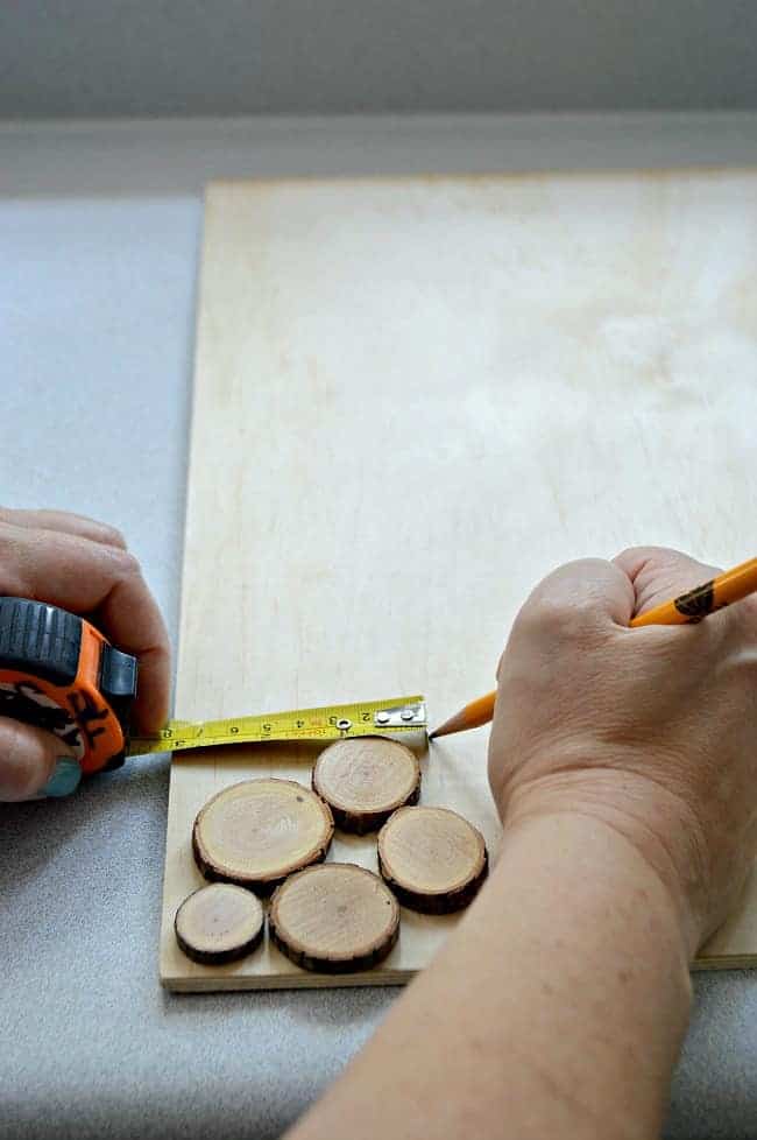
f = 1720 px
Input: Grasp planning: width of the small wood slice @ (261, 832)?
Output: 4.1 centimetres.
